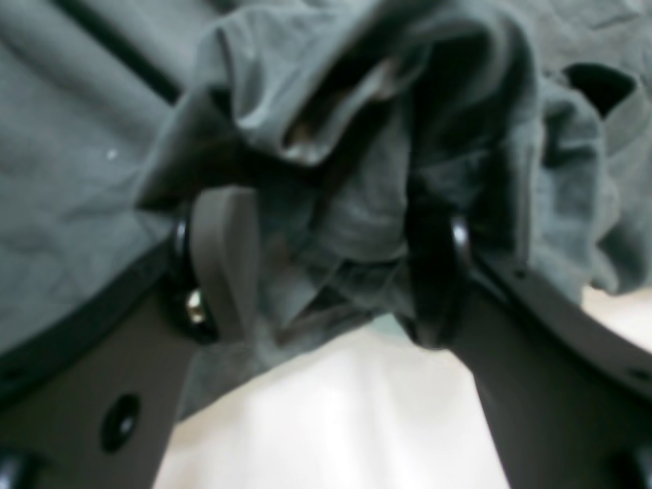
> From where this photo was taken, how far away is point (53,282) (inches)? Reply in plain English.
The depth of point (53,282) is 5.5 inches.
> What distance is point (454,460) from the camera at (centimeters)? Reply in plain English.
Measured from the camera, point (454,460) is 18.9 centimeters away.
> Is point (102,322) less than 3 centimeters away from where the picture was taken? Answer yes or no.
no
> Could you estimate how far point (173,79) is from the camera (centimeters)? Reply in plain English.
The camera sees point (173,79) at a depth of 14.4 centimeters.
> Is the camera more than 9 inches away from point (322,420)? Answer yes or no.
no
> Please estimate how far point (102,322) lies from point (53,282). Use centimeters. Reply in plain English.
Between point (102,322) and point (53,282), the distance is 9.6 centimeters.
